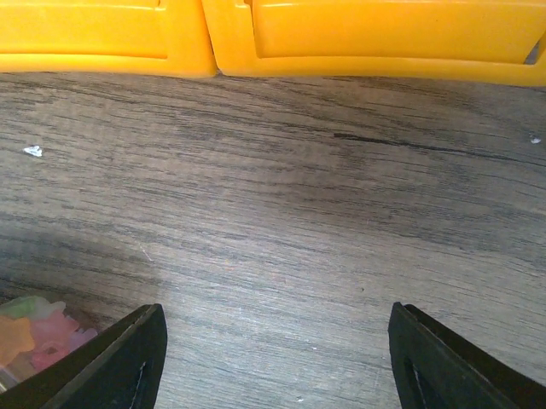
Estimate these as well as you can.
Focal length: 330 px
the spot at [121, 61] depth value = 5 inches
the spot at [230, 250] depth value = 6 inches
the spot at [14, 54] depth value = 5 inches
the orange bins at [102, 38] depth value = 5 inches
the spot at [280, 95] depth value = 6 inches
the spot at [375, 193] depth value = 6 inches
